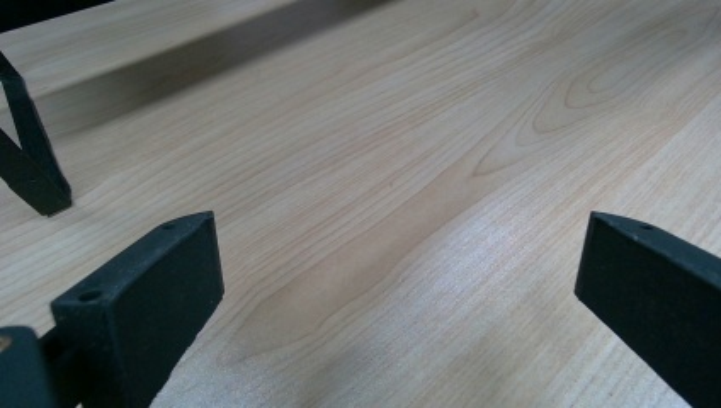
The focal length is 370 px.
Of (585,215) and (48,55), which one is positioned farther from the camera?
(48,55)

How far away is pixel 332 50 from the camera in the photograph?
281 mm

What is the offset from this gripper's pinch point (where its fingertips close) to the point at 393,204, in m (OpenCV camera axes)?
(0.005, -0.007, 0.052)

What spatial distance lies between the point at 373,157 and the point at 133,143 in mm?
142

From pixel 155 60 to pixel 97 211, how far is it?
17.5 cm

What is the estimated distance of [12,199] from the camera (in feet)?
0.61

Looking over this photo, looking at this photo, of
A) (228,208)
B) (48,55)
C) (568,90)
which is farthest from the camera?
(48,55)

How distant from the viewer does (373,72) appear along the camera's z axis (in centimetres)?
25.1

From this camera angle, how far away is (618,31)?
260mm

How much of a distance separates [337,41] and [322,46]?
14mm

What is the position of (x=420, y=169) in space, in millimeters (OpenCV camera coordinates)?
(29, -17, 180)

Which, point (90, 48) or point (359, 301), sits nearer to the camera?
point (359, 301)

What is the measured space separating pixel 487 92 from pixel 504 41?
2.86 inches

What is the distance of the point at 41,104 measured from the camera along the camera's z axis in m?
0.26

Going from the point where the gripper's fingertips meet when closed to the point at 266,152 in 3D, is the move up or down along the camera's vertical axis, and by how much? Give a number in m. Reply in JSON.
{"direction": "up", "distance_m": 0.036}

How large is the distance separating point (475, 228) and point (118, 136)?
0.694ft

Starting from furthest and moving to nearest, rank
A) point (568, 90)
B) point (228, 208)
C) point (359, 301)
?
point (568, 90)
point (228, 208)
point (359, 301)

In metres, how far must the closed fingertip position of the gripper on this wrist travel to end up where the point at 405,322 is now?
0.04

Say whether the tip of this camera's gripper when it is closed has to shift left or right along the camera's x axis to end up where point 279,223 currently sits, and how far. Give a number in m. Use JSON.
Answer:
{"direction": "left", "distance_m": 0.046}

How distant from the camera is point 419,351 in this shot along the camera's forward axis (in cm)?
12.1

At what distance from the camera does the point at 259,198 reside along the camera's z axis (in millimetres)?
176

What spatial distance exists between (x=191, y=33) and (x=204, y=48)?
0.153 feet

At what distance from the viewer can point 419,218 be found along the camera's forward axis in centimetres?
16.0

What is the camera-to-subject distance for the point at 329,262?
148 mm

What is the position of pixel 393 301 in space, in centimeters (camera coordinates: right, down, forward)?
(1.2, 3.5, 13.4)

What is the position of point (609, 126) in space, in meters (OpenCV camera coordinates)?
(0.129, -0.040, 0.189)

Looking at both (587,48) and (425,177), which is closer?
(425,177)
